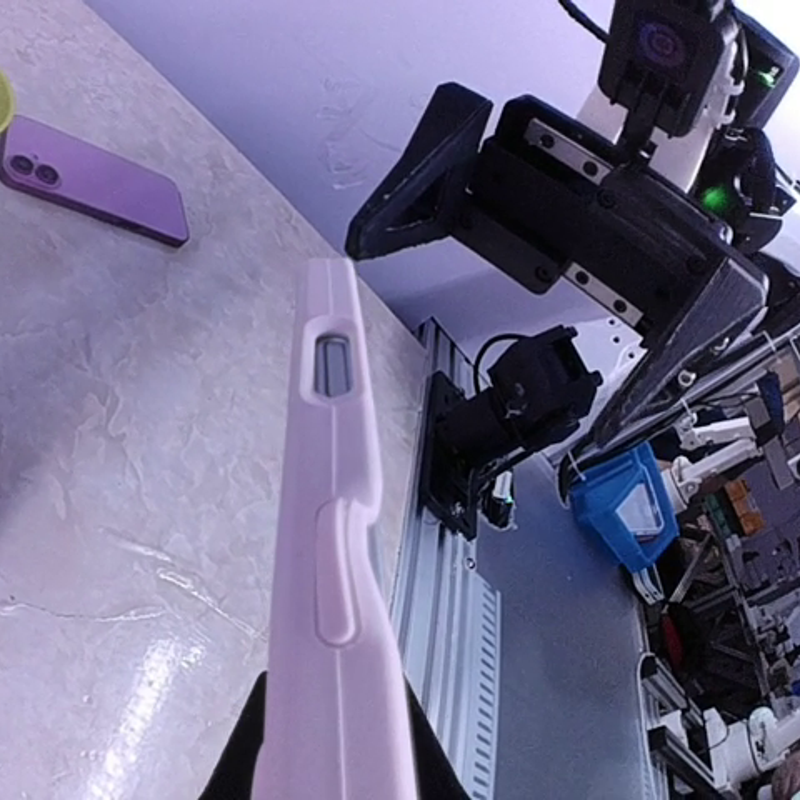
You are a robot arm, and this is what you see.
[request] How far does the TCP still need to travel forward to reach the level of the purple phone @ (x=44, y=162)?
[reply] 29.4 centimetres
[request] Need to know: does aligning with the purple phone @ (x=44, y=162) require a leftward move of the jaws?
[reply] Yes
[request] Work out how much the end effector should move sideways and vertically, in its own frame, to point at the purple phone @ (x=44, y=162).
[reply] Left by 17.5 centimetres, up by 8.0 centimetres
